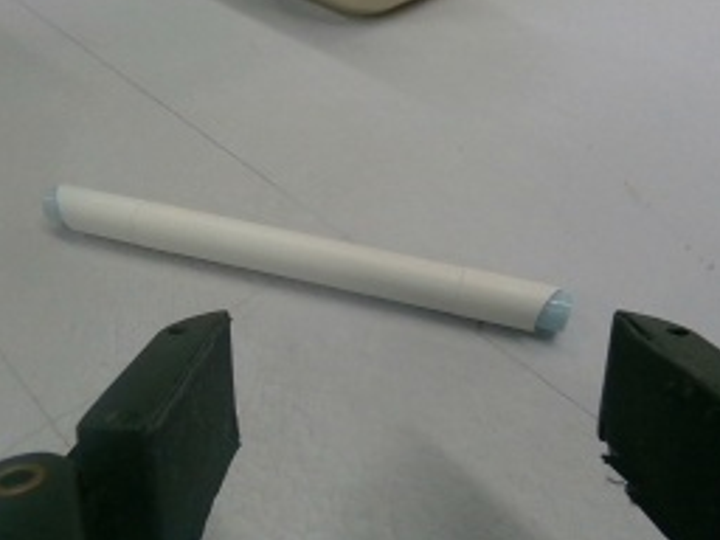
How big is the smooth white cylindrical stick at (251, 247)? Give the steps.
Physical span ≈ 14.5 cm
Opposite edges: (45, 204), (565, 313)
Span in the image = √((565 − 45)² + (313 − 204)²) = 531 px
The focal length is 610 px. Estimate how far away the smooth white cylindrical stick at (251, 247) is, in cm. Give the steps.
Depth = focal length × physical span ÷ span in the image = 610 × 14.5 ÷ 531 = 16.7 cm
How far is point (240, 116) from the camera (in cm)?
22.1
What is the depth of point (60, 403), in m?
0.143
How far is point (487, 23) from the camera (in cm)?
27.7
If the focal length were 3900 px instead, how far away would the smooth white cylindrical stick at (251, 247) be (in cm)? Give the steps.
Depth = focal length × physical span ÷ span in the image = 3900 × 14.5 ÷ 531 = 106.5 cm
